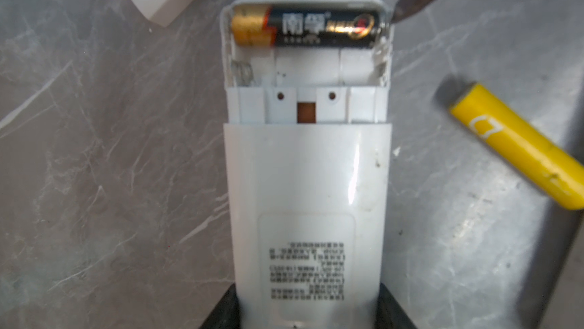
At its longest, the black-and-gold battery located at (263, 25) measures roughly 4.5 cm.
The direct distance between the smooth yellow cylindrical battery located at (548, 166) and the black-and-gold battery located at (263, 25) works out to 8.8 cm.
